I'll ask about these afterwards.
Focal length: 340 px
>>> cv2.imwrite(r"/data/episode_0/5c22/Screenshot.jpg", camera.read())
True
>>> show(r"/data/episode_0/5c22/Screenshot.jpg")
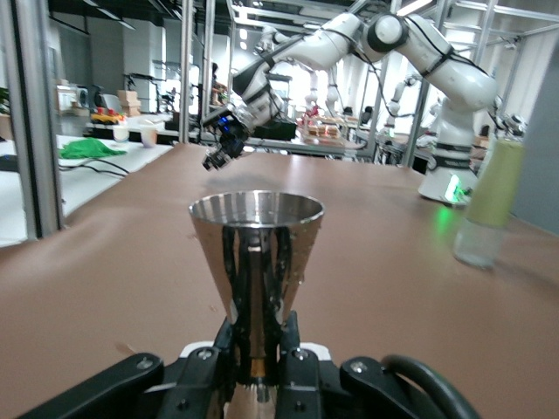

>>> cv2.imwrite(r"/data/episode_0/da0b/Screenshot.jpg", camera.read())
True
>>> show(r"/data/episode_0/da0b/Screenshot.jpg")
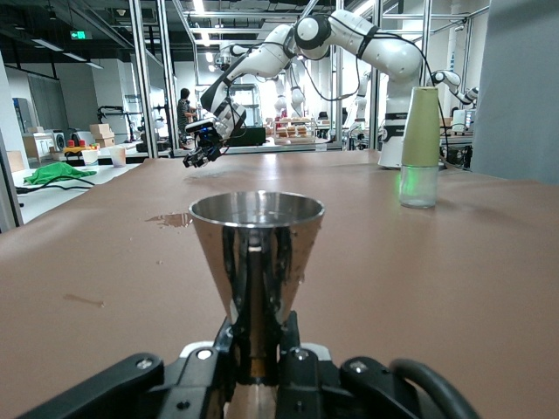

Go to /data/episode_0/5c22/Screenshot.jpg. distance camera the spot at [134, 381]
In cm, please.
10.2cm.
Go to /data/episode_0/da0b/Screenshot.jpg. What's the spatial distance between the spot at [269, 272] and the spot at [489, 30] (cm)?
216.4cm.
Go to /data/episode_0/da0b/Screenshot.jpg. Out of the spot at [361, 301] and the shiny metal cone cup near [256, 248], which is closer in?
The shiny metal cone cup near [256, 248].
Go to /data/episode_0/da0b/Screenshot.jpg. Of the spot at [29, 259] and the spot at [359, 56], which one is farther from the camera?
The spot at [359, 56].
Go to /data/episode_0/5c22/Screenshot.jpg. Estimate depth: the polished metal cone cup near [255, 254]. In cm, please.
10.1cm.
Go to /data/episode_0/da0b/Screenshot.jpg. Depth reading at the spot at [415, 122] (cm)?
65.1cm.
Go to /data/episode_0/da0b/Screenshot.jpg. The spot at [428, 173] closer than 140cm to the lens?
Yes.
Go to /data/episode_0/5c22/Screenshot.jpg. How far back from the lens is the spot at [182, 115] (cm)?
163.8cm.
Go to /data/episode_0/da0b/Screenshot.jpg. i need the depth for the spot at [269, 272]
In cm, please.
10.5cm.
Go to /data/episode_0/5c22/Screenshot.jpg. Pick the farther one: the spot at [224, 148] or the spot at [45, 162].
The spot at [224, 148].
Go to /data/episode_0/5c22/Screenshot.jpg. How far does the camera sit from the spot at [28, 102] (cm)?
46.1cm.
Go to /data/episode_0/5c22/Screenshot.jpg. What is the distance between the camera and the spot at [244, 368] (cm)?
12.6cm.
